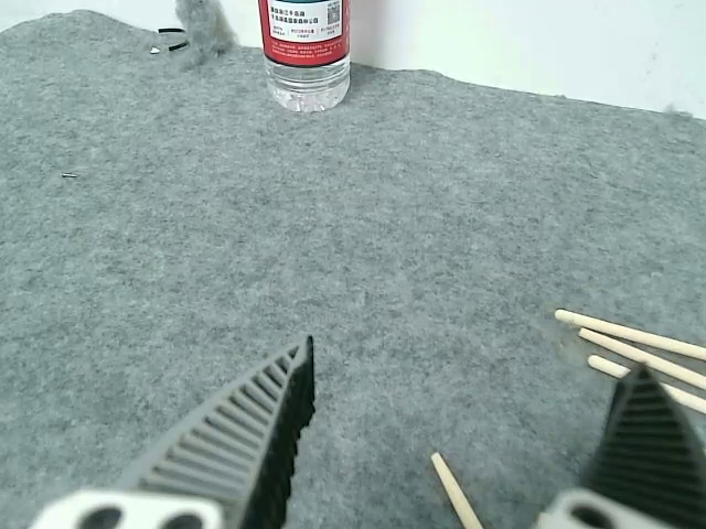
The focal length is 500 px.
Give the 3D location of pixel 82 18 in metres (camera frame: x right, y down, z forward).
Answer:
(-0.252, -0.232, 0.469)

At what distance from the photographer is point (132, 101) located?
0.372 m

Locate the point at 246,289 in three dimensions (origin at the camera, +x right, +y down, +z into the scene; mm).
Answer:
(-52, 12, 250)

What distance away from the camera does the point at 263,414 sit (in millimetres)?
96

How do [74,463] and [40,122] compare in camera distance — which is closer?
[74,463]

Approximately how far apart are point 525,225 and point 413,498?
16.7cm

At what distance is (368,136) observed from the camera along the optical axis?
1.129 feet

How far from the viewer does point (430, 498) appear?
184 millimetres

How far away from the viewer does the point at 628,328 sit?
23.7cm

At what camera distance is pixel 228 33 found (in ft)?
1.413

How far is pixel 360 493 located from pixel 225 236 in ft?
0.504

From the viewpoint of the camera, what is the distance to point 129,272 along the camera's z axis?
0.257m

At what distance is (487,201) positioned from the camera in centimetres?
29.9

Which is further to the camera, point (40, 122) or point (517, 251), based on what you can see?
point (40, 122)

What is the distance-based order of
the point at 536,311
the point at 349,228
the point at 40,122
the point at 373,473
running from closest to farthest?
the point at 373,473 → the point at 536,311 → the point at 349,228 → the point at 40,122

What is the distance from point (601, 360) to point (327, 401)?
4.84 inches

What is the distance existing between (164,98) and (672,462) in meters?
0.386

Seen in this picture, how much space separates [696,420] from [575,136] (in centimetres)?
20.8

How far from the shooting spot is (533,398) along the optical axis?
0.212m

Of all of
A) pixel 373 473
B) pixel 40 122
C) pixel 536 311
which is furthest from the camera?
pixel 40 122

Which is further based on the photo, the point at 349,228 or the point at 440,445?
the point at 349,228

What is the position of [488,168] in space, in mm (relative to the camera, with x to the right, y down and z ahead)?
(88, -62, 321)

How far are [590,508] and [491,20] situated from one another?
1.218 feet
